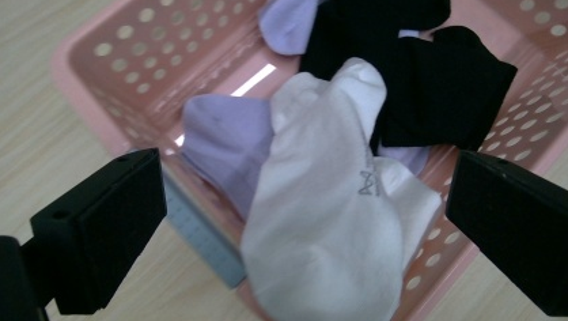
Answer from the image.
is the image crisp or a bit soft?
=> It's a bit soft, with fine detail and edges looking slightly blurred.
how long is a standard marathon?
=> A standard marathon is about 42.2 km long.
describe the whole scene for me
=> A pink plastic basket with round holes sits on a light wood-look surface, holding white, black and lavender socks. Black gripper jaws come in from the left and right edges, and a blue-grey strip shows by the basket's lower left side.
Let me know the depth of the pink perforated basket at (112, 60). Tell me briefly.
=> 16.7cm.
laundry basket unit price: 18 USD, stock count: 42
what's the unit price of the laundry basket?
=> 18 USD
